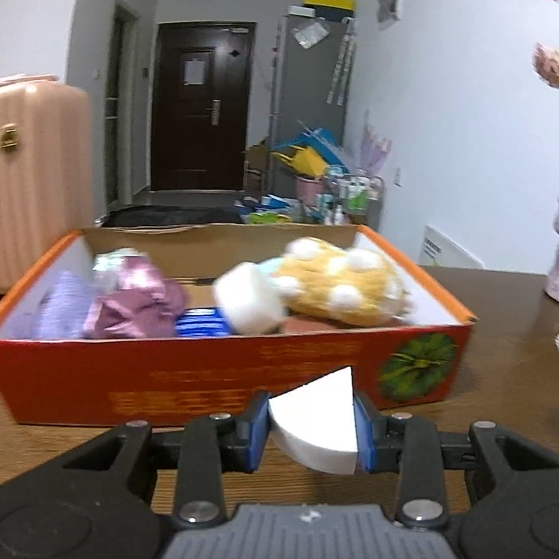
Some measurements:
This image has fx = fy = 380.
<question>On screen, must the yellow plush toy move down or up to reach the red cardboard box near (x=161, y=380)?</question>
<answer>down</answer>
<question>Quick one: in the image, is the red cardboard box near (x=161, y=380) right of the white sponge block near (x=247, y=297) or left of it?</question>
<answer>left</answer>
<question>With the gripper fingers opening to 10 cm, is the yellow plush toy too wide to fit between them?</question>
<answer>No</answer>
<question>Moving the red cardboard box near (x=161, y=380) horizontally to reach the yellow plush toy: right or left?</question>
<answer>right</answer>
